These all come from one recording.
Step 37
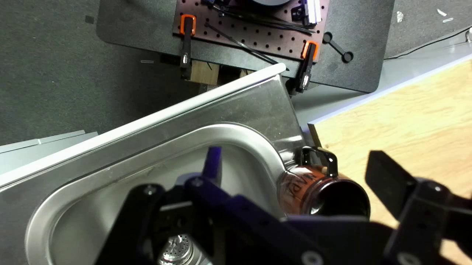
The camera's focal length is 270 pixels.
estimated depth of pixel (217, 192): 10.9 cm
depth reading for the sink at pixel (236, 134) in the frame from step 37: 42.3 cm
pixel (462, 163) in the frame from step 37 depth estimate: 47.6 cm
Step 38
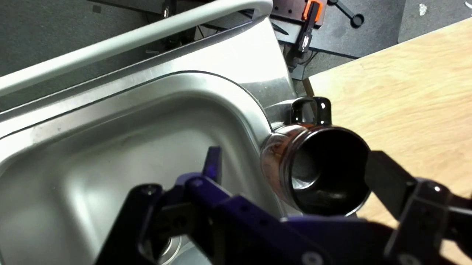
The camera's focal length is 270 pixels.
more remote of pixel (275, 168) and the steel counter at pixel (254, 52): the steel counter at pixel (254, 52)
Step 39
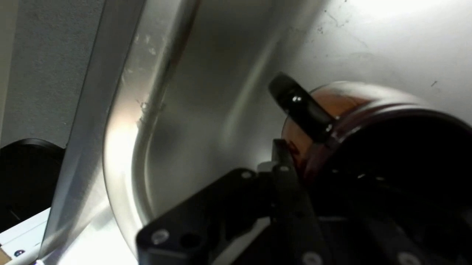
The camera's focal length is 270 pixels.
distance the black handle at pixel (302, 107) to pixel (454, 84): 18.6 cm
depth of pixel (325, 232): 9.1 cm
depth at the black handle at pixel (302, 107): 13.6 cm
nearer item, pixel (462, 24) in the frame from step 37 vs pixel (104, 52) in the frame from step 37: pixel (104, 52) in the frame from step 37
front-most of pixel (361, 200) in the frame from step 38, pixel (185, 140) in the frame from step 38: pixel (361, 200) in the frame from step 38
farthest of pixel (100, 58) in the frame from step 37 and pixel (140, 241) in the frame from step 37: pixel (100, 58) in the frame from step 37
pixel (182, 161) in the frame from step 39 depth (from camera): 23.6 cm
